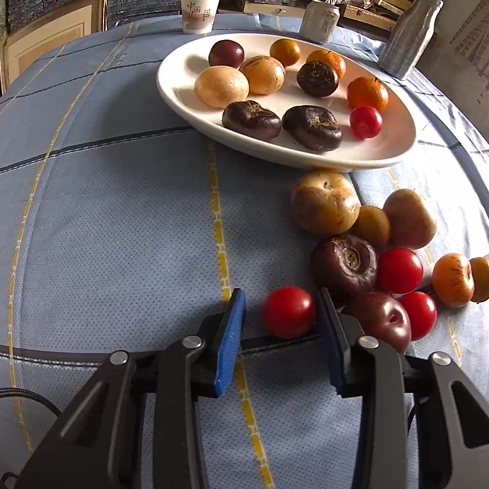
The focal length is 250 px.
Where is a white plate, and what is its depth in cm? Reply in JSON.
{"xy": [183, 64], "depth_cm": 18.9}
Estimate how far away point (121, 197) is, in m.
0.137
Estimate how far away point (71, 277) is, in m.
0.106
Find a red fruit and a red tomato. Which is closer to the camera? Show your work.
Red fruit: at (399, 265), depth ≈ 13.3 cm
Red tomato: at (288, 308), depth ≈ 11.0 cm
Depths: 11.0 < 13.3
Answer: red tomato
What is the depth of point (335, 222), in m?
0.134
